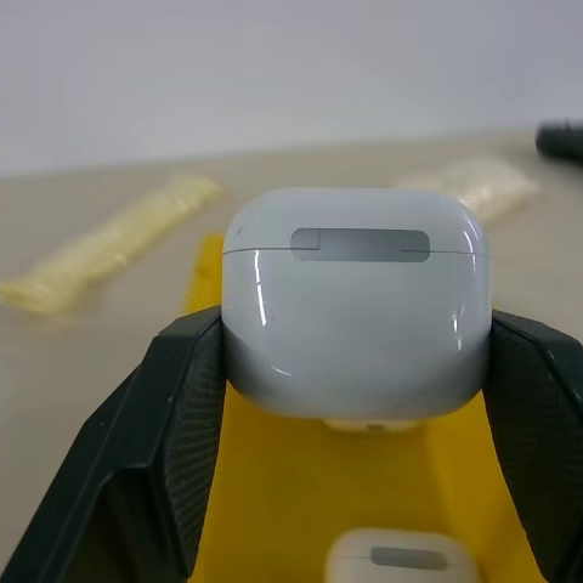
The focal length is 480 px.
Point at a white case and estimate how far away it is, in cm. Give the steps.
Location: (357, 303)
Endpoints: (221, 305), (491, 305)
Span in the image = 491 - 221 = 270 px
Physical span ≈ 5.0 cm
Distance from the camera = focal length * physical span / span in the image = 480 * 5.0 / 270 = 8.9 cm
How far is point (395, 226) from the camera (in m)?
0.087
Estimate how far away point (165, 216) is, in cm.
37.5
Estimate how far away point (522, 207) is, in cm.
42.3
